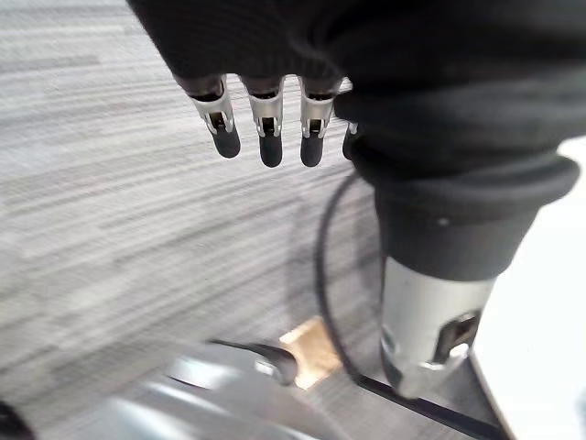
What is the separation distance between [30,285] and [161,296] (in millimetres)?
207

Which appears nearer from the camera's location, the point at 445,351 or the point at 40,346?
the point at 445,351

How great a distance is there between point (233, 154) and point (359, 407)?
680 mm

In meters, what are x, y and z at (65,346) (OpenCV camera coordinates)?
(-0.402, 0.204, 0.470)

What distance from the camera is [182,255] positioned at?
57.4 centimetres

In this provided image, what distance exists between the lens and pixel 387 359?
9.8cm

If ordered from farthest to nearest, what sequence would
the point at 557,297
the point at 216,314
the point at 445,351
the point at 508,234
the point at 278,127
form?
the point at 216,314 > the point at 557,297 > the point at 278,127 > the point at 445,351 > the point at 508,234

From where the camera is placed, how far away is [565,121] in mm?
51

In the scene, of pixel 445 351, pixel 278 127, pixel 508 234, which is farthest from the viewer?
pixel 278 127

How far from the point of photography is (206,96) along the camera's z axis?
4.85 inches

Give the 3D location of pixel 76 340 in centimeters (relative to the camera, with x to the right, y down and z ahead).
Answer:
(-38.9, 19.5, 47.7)

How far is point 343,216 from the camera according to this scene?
2.487ft

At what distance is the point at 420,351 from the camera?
8.4 cm

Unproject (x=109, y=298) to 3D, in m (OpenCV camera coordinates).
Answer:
(-0.353, 0.130, 0.510)

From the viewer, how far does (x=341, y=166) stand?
31.42 inches

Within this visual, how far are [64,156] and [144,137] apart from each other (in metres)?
0.15

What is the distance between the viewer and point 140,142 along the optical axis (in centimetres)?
59.7

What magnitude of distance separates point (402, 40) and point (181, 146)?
2.179 ft

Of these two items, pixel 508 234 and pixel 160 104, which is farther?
pixel 160 104

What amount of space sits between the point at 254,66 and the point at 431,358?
104mm

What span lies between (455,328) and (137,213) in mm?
615

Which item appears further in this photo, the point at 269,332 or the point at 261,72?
the point at 269,332

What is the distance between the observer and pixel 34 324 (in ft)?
1.51
